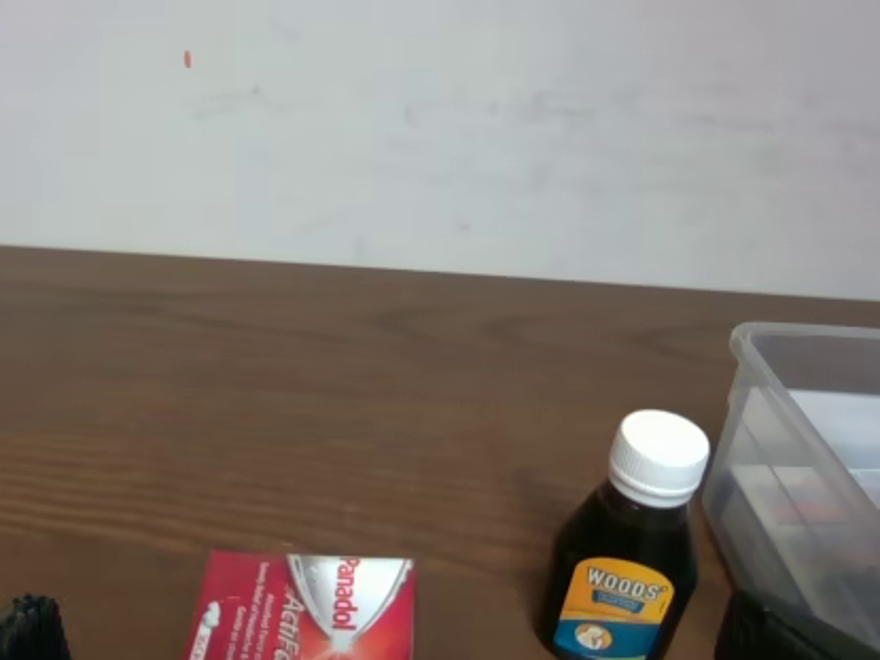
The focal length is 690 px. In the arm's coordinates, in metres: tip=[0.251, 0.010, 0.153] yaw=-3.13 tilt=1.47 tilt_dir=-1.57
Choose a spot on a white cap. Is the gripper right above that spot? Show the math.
White cap: pixel (660, 457)
Going straight down, the gripper lands: below the image
Gap right in the image ≈ 0.098 m
Gap up in the image ≈ 0.118 m
Image right, in the arm's axes = (cos(yaw), sin(yaw)) = (cos(-3.13), sin(-3.13)) = (-1.000, -0.012)
Image up, in the arm's axes = (-sin(yaw), cos(yaw)) = (0.012, -1.000)
Move = gap right × image right + gap up × image up = 0.098 × (-1.000, -0.012) + 0.118 × (0.012, -1.000) = (-0.097, -0.119) m
Goal = tip + move = (0.251, 0.010) + (-0.097, -0.119) = (0.154, -0.109) m
Length of the move = √((-0.097)² + (-0.119)²) = 0.154 m
Lined up (within 0.02 m)? 0.154 ≥ 0.02, so no
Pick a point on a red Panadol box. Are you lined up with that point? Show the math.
Red Panadol box: pixel (297, 652)
Going straight down, the gripper lands: below the image
Gap right in the image ≈ -0.020 m
Gap up in the image ≈ 0.098 m
Image right, in the arm's axes = (cos(yaw), sin(yaw)) = (cos(-3.13), sin(-3.13)) = (-1.000, -0.012)
Image up, in the arm's axes = (-sin(yaw), cos(yaw)) = (0.012, -1.000)
Move = gap right × image right + gap up × image up = -0.020 × (-1.000, -0.012) + 0.098 × (0.012, -1.000) = (0.021, -0.098) m
Goal = tip + move = (0.251, 0.010) + (0.021, -0.098) = (0.272, -0.088) m
Length of the move = √(0.021² + (-0.098)²) = 0.100 m
Lined up (within 0.02 m)? 0.100 ≥ 0.02, so no
